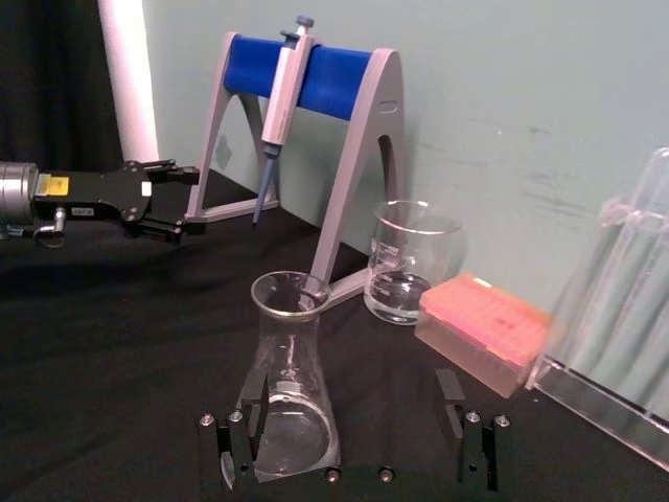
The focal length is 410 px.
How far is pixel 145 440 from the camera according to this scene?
0.300m

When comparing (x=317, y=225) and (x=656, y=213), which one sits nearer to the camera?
(x=656, y=213)

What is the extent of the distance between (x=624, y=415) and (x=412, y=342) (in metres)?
0.196

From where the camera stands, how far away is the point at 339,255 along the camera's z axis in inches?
23.19

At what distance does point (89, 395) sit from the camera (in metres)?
0.330

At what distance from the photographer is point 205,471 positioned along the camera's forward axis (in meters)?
0.122

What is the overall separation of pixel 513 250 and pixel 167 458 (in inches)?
14.63

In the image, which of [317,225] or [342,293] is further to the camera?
[317,225]

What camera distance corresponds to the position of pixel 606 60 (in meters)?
0.333

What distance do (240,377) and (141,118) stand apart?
91.9cm

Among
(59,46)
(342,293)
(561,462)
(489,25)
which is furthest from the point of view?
(59,46)

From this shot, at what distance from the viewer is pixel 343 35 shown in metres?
0.531

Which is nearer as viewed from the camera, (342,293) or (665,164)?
(665,164)

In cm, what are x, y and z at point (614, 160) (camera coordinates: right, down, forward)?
(24.0, -7.7, 34.7)

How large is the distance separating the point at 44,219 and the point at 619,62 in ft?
1.679

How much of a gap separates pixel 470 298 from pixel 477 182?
4.98 inches

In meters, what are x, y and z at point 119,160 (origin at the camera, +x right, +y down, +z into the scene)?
(-0.540, -0.231, 1.041)

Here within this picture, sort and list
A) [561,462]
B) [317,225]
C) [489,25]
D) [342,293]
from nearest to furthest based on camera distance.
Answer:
1. [561,462]
2. [489,25]
3. [342,293]
4. [317,225]

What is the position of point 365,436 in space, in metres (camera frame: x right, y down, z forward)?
(0.027, 0.147, 0.325)

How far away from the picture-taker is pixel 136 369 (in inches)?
14.13

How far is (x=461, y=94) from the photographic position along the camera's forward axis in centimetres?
43.3

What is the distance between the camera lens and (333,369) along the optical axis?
1.274ft

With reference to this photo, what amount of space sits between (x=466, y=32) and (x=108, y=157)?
36.48 inches
